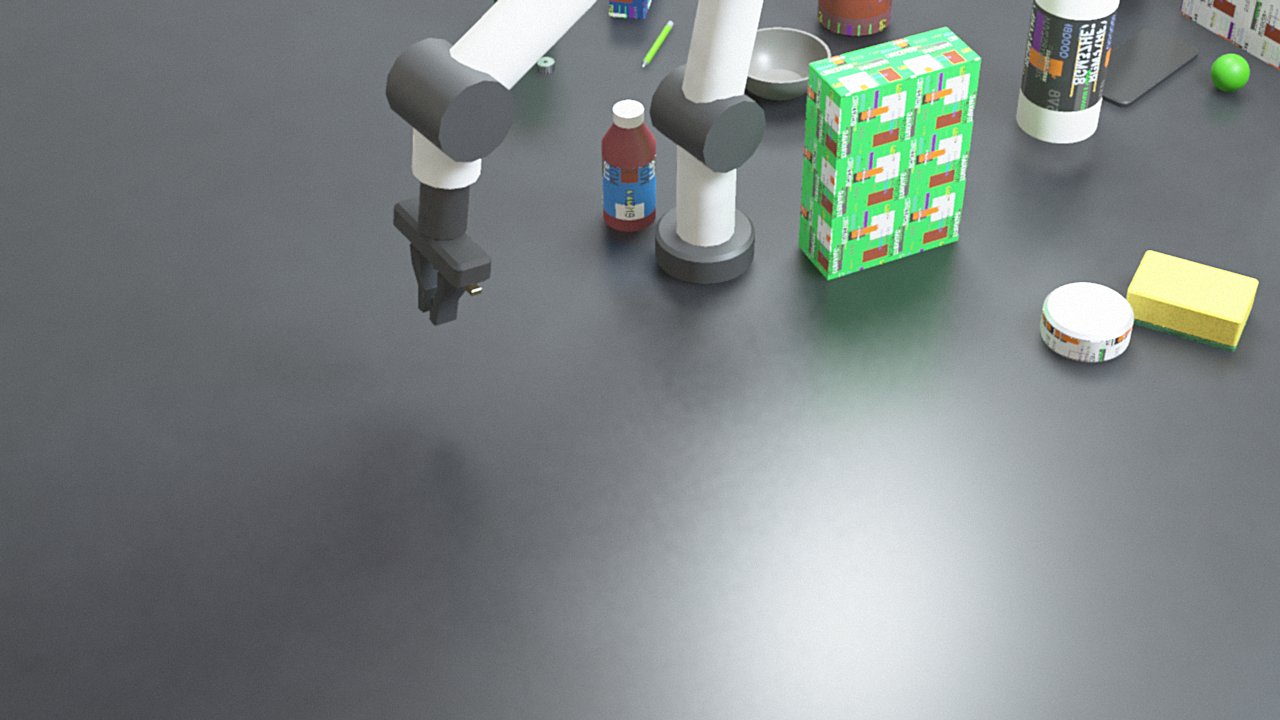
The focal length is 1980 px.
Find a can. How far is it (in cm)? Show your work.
Location: (1086, 322)
Edge pixels: (1042, 315), (1130, 330)
Apparent size = sqrt((1130 - 1042)**2 + (330 - 315)**2) = 89 px
Physical size ~ 8.2 cm
Depth = focal length * physical size / apparent size = 1980 * 8.2 / 89 = 182.4 cm
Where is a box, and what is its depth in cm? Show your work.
Location: (886, 151)
Edge pixels: (882, 262), (896, 41)
Apparent size = sqrt((896 - 882)**2 + (262 - 41)**2) = 221 px
Physical size ~ 22.9 cm
Depth = focal length * physical size / apparent size = 1980 * 22.9 / 221 = 205.2 cm
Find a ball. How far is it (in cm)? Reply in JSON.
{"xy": [1230, 72], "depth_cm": 220.3}
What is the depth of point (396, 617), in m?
1.65
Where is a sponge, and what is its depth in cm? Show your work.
Location: (1191, 300)
Edge pixels: (1131, 283), (1247, 316)
Apparent size = sqrt((1247 - 1131)**2 + (316 - 283)**2) = 121 px
Physical size ~ 11.2 cm
Depth = focal length * physical size / apparent size = 1980 * 11.2 / 121 = 183.3 cm
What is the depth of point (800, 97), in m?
2.23
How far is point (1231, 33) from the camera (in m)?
2.30
